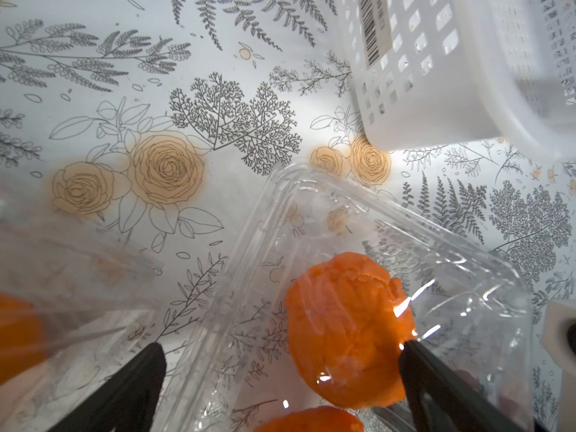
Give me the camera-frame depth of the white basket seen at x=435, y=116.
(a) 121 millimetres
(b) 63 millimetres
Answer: (a)
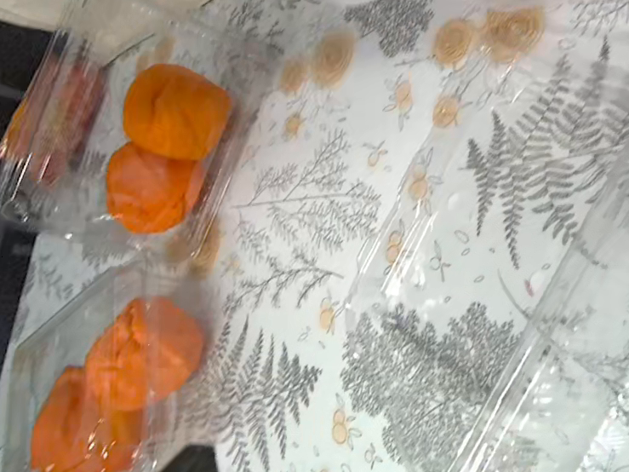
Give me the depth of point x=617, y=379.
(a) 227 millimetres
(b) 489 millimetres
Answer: (a)
